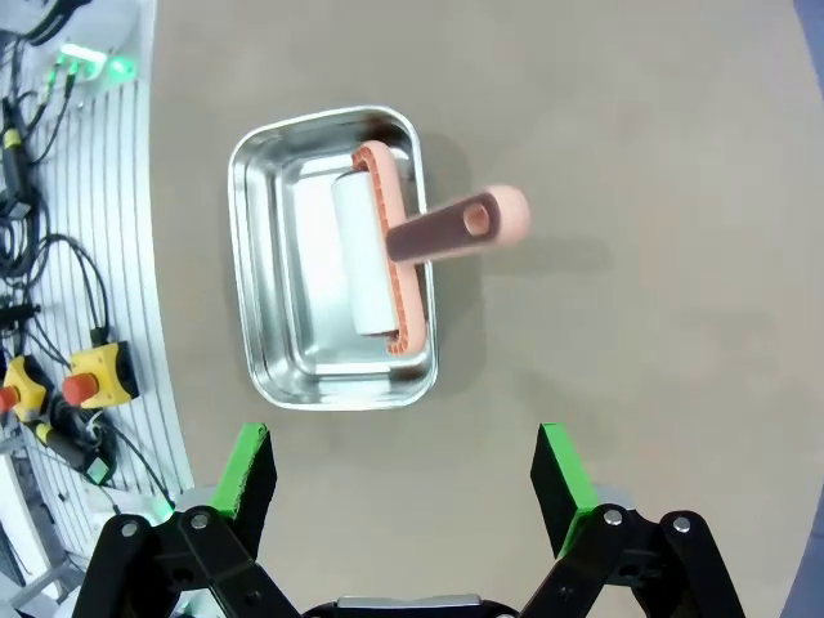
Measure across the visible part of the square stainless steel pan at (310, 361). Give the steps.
True size ≈ 18.6 cm
Opposite edges: (319, 114), (345, 409)
Size in the image = √((345 − 319)² + (409 − 114)²) = 296 px
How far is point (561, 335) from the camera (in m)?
0.316
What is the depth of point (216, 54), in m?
0.330
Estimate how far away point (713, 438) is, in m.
0.305
